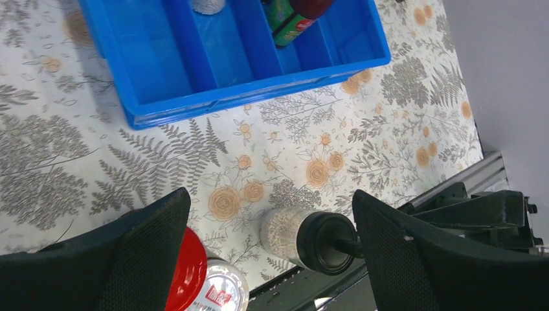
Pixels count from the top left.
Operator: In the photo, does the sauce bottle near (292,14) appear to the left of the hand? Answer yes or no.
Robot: No.
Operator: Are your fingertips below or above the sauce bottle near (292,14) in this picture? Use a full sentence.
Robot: The fingertips appear below the sauce bottle near (292,14) in the picture.
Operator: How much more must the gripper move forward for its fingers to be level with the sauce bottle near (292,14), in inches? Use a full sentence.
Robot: Looking down the gripper's axis, the fingertips are behind the sauce bottle near (292,14) by 9.7 in.
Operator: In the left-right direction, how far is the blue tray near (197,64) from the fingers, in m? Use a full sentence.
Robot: Compared with the fingertips, the blue tray near (197,64) sits off to the side by 0.085 m left.
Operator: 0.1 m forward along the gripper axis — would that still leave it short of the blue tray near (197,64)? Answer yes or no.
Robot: Yes.
